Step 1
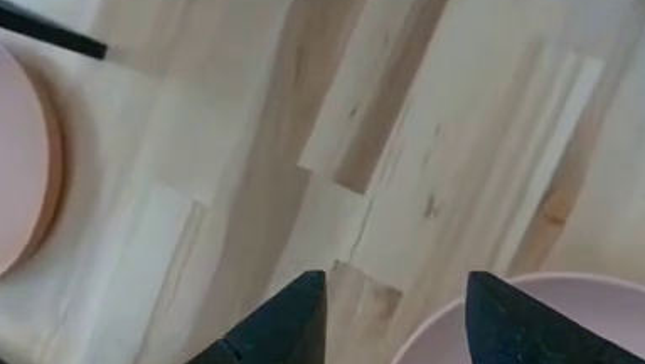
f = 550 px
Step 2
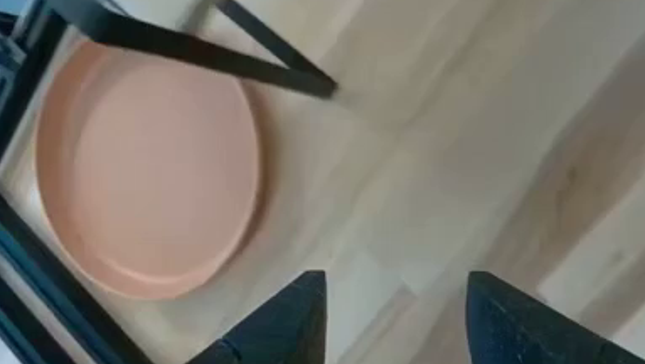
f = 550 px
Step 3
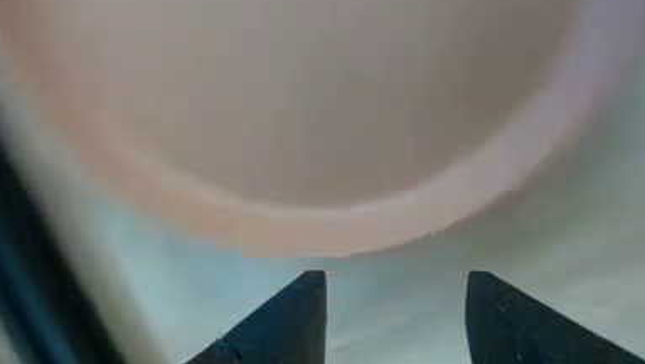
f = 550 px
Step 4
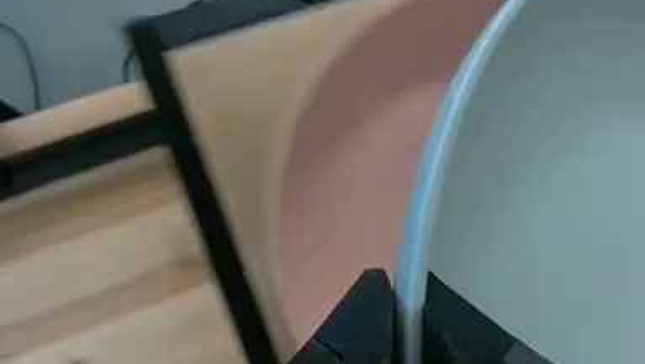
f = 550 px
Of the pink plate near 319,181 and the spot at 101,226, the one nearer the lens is the pink plate near 319,181.
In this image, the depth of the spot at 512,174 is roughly 13.0 cm.
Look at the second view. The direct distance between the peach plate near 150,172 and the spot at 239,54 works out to 18.3 cm.
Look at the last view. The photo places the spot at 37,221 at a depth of 34.9 cm.
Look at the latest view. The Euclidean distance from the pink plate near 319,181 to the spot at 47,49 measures 119.6 cm.
